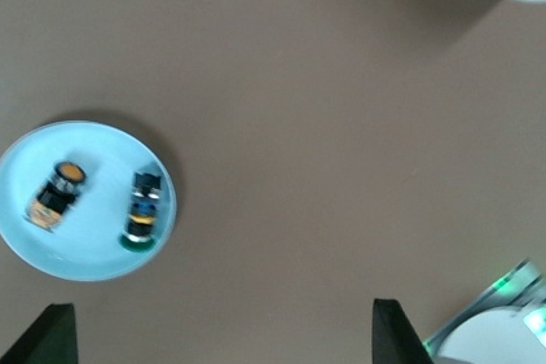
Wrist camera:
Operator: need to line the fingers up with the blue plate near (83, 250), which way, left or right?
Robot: left
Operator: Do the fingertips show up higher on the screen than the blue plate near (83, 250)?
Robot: no
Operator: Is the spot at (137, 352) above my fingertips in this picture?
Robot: no
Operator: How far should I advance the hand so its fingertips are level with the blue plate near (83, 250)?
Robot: roughly 38.8 cm
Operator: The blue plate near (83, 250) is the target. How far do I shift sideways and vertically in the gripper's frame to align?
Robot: left by 18.7 cm, down by 11.8 cm
